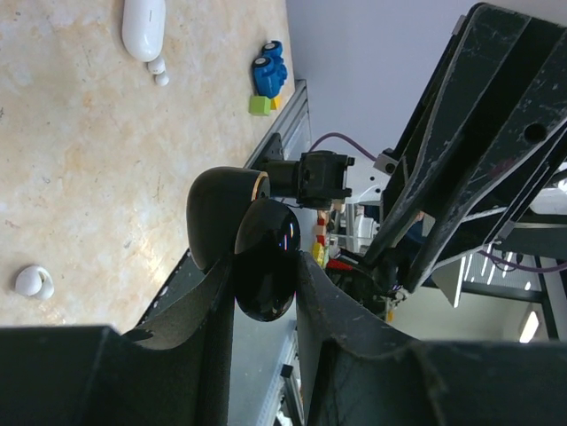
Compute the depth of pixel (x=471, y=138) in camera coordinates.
16.5 cm.

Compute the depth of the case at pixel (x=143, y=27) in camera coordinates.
31.6 cm.

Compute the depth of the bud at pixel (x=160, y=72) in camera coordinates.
35.9 cm.

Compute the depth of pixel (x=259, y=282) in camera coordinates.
13.0 cm.

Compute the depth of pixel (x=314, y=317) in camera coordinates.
9.2 cm.

